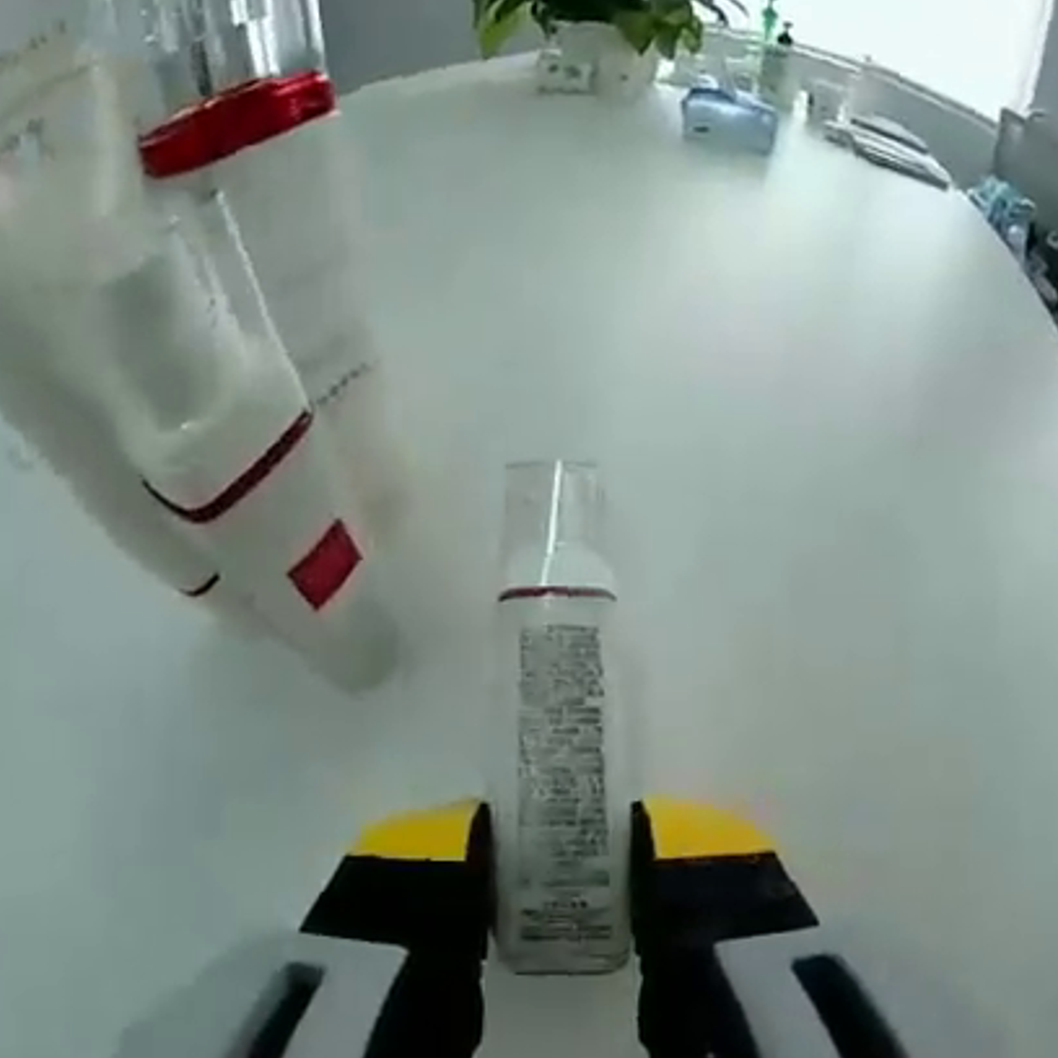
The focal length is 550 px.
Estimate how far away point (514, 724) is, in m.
0.104
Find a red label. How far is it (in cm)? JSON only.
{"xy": [328, 564], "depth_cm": 9.7}
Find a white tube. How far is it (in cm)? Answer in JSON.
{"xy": [564, 776], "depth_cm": 9.8}
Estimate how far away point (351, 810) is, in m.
0.120
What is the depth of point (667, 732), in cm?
13.3
